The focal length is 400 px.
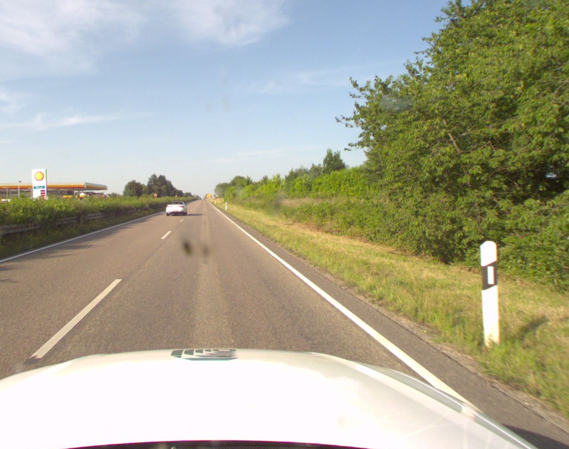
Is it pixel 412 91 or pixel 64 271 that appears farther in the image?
pixel 412 91

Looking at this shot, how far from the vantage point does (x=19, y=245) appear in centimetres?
1128

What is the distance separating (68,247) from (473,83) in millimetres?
12427

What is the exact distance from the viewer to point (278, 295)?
653 centimetres

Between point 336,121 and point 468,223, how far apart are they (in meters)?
4.77

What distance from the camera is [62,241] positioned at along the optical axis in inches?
548

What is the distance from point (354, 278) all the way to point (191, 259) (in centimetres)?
430

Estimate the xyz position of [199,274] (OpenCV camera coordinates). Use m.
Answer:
(-1.81, 1.02, 8.21)

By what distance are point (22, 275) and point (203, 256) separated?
4.50m

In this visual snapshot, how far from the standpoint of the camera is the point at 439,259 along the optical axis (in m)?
12.9

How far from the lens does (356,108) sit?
11668 millimetres

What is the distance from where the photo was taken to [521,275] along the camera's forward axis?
32.5 feet

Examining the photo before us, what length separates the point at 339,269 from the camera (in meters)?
8.75

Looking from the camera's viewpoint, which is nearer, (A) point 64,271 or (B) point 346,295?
(B) point 346,295

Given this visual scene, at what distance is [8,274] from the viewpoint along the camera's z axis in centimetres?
742

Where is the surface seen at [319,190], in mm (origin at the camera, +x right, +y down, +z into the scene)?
(4479, -4929, 60559)

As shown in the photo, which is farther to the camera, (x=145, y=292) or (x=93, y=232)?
(x=93, y=232)

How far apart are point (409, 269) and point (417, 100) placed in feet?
15.2

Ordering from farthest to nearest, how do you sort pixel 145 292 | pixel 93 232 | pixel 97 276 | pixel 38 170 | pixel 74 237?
pixel 38 170 > pixel 93 232 > pixel 74 237 > pixel 97 276 > pixel 145 292

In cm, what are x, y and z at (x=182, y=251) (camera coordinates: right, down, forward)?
(-314, 80, 1173)

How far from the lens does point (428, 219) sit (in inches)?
470

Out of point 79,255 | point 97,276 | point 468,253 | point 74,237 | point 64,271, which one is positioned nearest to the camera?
point 97,276

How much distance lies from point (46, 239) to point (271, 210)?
29.3 m
